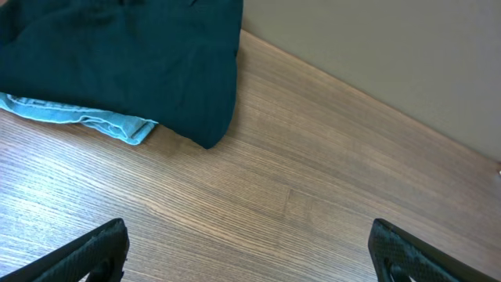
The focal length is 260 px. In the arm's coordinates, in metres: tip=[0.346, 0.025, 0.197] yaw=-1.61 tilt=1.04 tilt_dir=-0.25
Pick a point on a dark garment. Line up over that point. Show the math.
Dark garment: pixel (117, 63)
Spot straight below the gripper: (181, 272)
Gap right in the image ≈ -0.106 m
Gap up in the image ≈ 0.194 m
Image right, in the arm's axes = (cos(yaw), sin(yaw)) = (cos(-1.61), sin(-1.61)) = (-0.039, -0.999)
Image up, in the arm's axes = (-sin(yaw), cos(yaw)) = (0.999, -0.039)
Move = gap right × image right + gap up × image up = -0.106 × (-0.039, -0.999) + 0.194 × (0.999, -0.039) = (0.198, 0.098) m
New position = tip + move = (0.346, 0.025) + (0.198, 0.098) = (0.544, 0.123) m
Length of the move = √(0.198² + 0.098²) = 0.221 m
Lined up before moving (within 0.02 m)? 0.221 ≥ 0.02, so no
